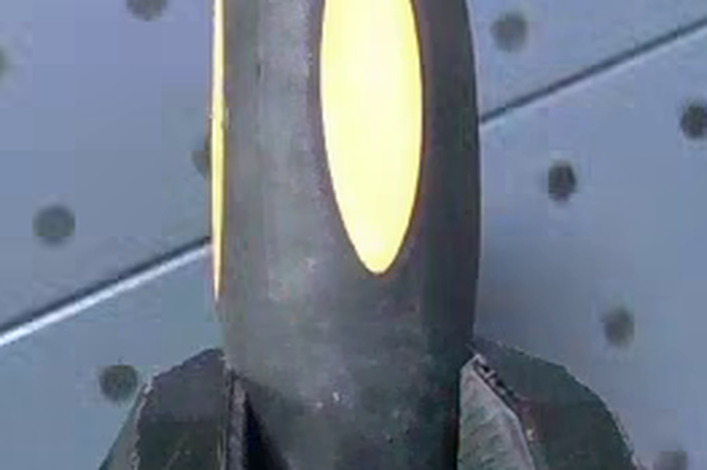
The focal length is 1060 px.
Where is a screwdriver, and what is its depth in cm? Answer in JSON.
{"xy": [345, 130], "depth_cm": 9.2}
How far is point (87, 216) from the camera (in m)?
0.17
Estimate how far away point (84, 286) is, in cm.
17.4
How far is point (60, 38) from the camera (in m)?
0.17
